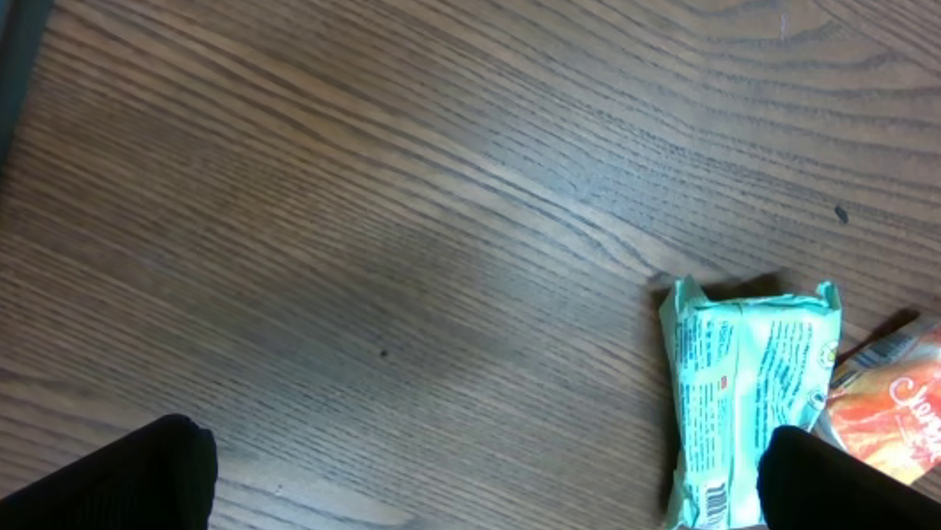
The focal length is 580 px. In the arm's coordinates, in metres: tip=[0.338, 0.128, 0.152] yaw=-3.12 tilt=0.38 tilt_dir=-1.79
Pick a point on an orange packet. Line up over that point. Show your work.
Orange packet: at (918, 397)
Where the gripper would land: (446, 293)
Error right in the picture ≈ 0.205 m
Error up in the picture ≈ -0.044 m
Picture right, in the arm's axes = (cos(yaw), sin(yaw)) = (cos(-3.12), sin(-3.12)) = (-1.000, -0.022)
Picture up, in the arm's axes = (-sin(yaw), cos(yaw)) = (0.022, -1.000)
Move = error right × picture right + error up × picture up = 0.205 × (-1.000, -0.022) + (-0.044) × (0.022, -1.000) = (-0.206, 0.039) m
New position = tip + move = (0.338, 0.128) + (-0.206, 0.039) = (0.132, 0.167) m
Distance to move = √((-0.206)² + 0.039²) = 0.210 m
Lined up before moving (within 0.02 m)? 0.210 ≥ 0.02, so no
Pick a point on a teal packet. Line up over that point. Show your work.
Teal packet: at (750, 346)
Where the gripper would land: (446, 293)
Error right in the picture ≈ 0.126 m
Error up in the picture ≈ -0.020 m
Picture right, in the arm's axes = (cos(yaw), sin(yaw)) = (cos(-3.12), sin(-3.12)) = (-1.000, -0.022)
Picture up, in the arm's axes = (-sin(yaw), cos(yaw)) = (0.022, -1.000)
Move = error right × picture right + error up × picture up = 0.126 × (-1.000, -0.022) + (-0.020) × (0.022, -1.000) = (-0.126, 0.017) m
New position = tip + move = (0.338, 0.128) + (-0.126, 0.017) = (0.212, 0.145) m
Distance to move = √((-0.126)² + 0.017²) = 0.127 m
Lined up before moving (within 0.02 m)? 0.127 ≥ 0.02, so no
